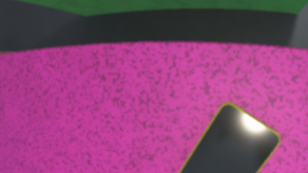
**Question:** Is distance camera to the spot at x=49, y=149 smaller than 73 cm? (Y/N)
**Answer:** Y

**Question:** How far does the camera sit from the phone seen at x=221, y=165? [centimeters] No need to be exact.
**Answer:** approx. 25 cm

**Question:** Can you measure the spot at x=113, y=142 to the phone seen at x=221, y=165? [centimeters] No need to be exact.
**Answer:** approx. 14 cm

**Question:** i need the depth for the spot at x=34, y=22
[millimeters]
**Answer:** approx. 1576 mm

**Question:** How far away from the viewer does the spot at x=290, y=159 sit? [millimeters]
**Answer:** approx. 231 mm

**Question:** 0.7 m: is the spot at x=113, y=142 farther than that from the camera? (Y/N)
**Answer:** N

